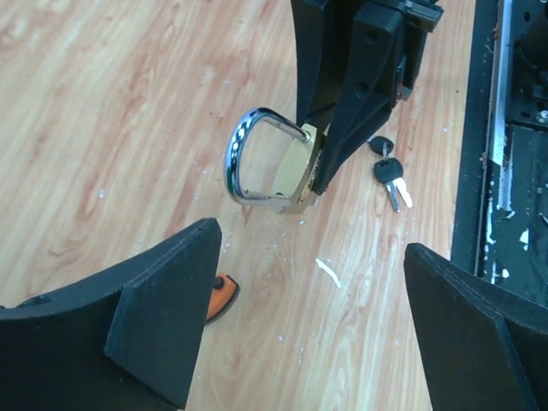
Q1. Distance of the brass padlock near column 291, row 197 from the gripper fingertips?
A1. About 92 mm

